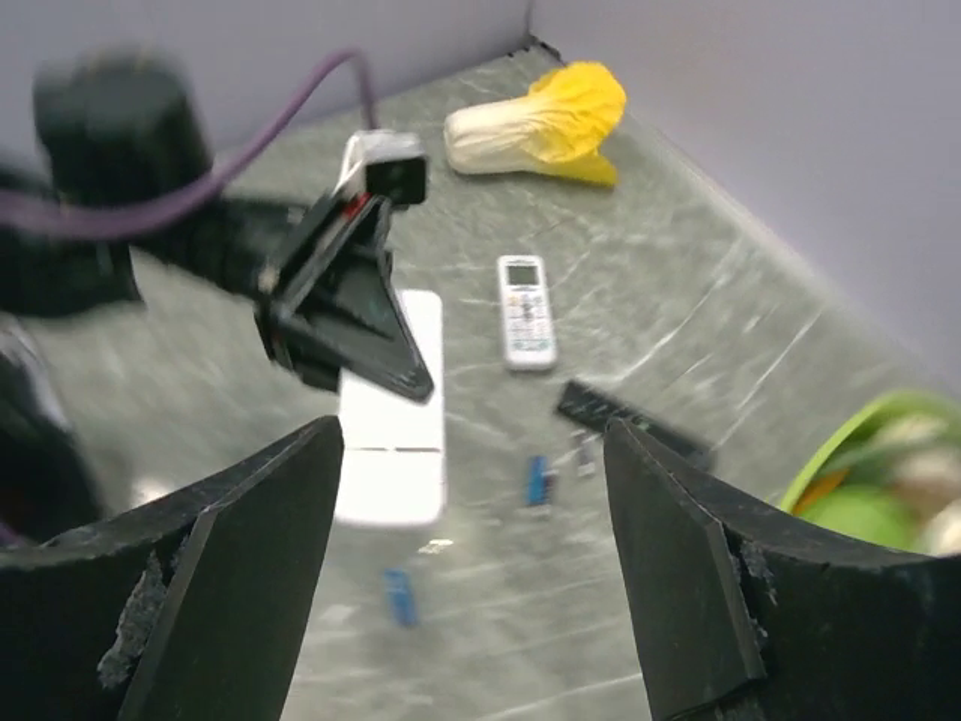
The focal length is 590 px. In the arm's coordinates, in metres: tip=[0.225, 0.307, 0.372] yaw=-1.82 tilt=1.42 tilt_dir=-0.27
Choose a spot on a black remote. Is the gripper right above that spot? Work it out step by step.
Black remote: pixel (581, 404)
Spot straight below the gripper: (441, 621)
Gap right in the picture ≈ 0.122 m
Gap up in the picture ≈ 0.187 m
Picture right, in the arm's axes = (cos(yaw), sin(yaw)) = (cos(-1.82), sin(-1.82)) = (-0.247, -0.969)
Picture up, in the arm's axes = (-sin(yaw), cos(yaw)) = (0.969, -0.247)
Move = gap right × picture right + gap up × picture up = 0.122 × (-0.247, -0.969) + 0.187 × (0.969, -0.247) = (0.151, -0.164) m
New position = tip + move = (0.225, 0.307) + (0.151, -0.164) = (0.376, 0.143) m
Distance to move = √(0.151² + (-0.164)²) = 0.223 m
Lined up (within 0.02 m)? 0.223 ≥ 0.02, so no
